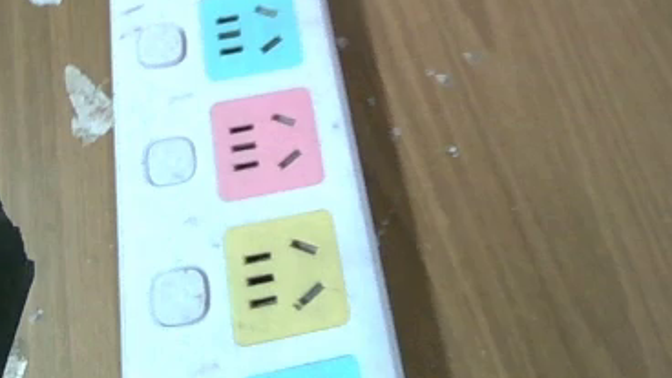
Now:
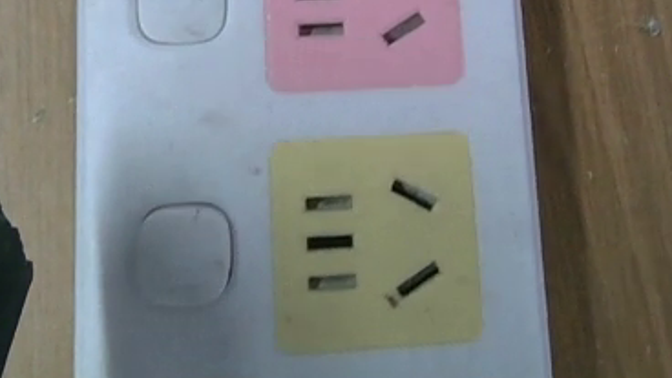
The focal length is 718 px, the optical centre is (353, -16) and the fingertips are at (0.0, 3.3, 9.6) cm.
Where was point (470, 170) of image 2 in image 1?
[334, 229]
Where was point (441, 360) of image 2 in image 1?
[329, 337]
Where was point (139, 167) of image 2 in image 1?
[152, 252]
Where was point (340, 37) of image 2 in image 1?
[257, 168]
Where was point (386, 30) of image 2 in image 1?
[281, 161]
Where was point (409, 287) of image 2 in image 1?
[307, 298]
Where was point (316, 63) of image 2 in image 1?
[245, 183]
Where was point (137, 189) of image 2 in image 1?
[152, 264]
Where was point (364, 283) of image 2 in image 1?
[281, 300]
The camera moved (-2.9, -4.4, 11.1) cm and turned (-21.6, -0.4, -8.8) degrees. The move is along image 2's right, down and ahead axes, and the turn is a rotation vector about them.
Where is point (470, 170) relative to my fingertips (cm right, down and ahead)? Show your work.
Same point in image 1: (334, 229)
Lens distortion: small
Corrected for the turn = (334, 229) rotated by (21.6, 0.4, 8.8) degrees = (325, -55)
Shift in y = -55 - 170 = -225 px
Pixels from centre = -55 - (-16) = -39 px
Depth = (focal length * move down - pixels from centre * move ahead) / shift = (718 * (-4.4) - (-39) * 11.1) / (-225) = (-3159.2 - (-432.9)) / (-225) = -2726.3 / (-225) = 12.1 cm
Right of the camera = (x - centre x) * depth / focal length = (470 - 353) * 12.1 / 718 = 2.0 cm
Down from the camera = (y - centre y) * depth / focal length = (170 - (-16)) * 12.1 / 718 = 3.1 cm
Offset = (right, down, depth) - fingertips = (2.0, 3.1, 12.1) - (0.0, 3.3, 9.6) = (2.0, -0.2, 2.5) cm
Between the fingers? no
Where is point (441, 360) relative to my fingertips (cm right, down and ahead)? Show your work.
Same point in image 1: (329, 337)
Lens distortion: small
Corrected for the turn = (329, 337) rotated by (21.6, 0.4, 8.8) degrees = (307, 36)
Shift in y = 36 - 360 = -324 px
Pixels from centre = 36 - (-16) = 52 px
Depth = (focal length * move down - pixels from centre * move ahead) / shift = (718 * (-4.4) - 52 * 11.1) / (-324) = (-3159.2 - 577.2) / (-324) = -3736.4 / (-324) = 11.5 cm
Right of the camera = (x - centre x) * depth / focal length = (441 - 353) * 11.5 / 718 = 1.4 cm
Down from the camera = (y - centre y) * depth / focal length = (360 - (-16)) * 11.5 / 718 = 6.0 cm
Offset = (right, down, depth) - fingertips = (1.4, 6.0, 11.5) - (0.0, 3.3, 9.6) = (1.4, 2.7, 1.9) cm
Between the fingers? no
